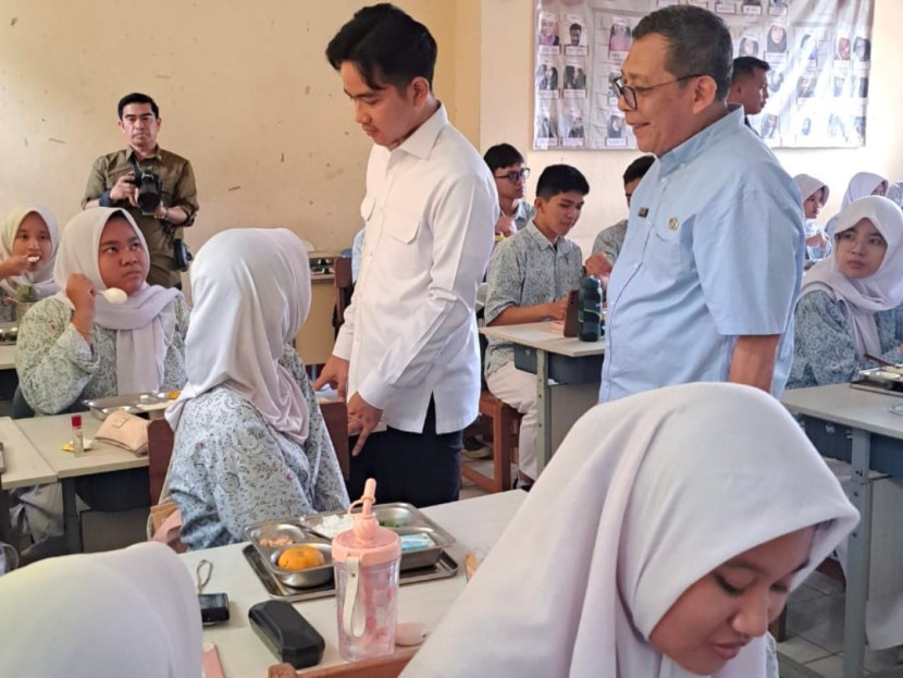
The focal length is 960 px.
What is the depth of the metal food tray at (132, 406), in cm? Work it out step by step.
Edge pixels: (83, 403), (178, 394)
True size ≈ 27.8 cm
Size in the image = √((178 − 83)² + (403 − 394)²) = 95 px
Distance from the camera = focal length × true size / size in the image = 960 × 27.8 / 95 = 280.9 cm
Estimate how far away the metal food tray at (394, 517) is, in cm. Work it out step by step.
Edge pixels: (312, 515), (434, 564)
True size ≈ 23.7 cm
Size in the image = √((434 − 312)² + (564 − 515)²) = 131 px
Distance from the camera = focal length × true size / size in the image = 960 × 23.7 / 131 = 173.7 cm
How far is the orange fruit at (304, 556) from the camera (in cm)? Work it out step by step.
Edge pixels: (276, 562), (323, 553)
True size ≈ 7.9 cm
Size in the image = √((323 − 276)² + (562 − 553)²) = 48 px
Distance from the camera = focal length × true size / size in the image = 960 × 7.9 / 48 = 158.0 cm
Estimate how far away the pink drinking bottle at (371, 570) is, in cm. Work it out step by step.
Edge pixels: (368, 478), (368, 659)
True size ≈ 24.3 cm
Size in the image = 659 − 478 = 181 px
Distance from the camera = focal length × true size / size in the image = 960 × 24.3 / 181 = 128.9 cm
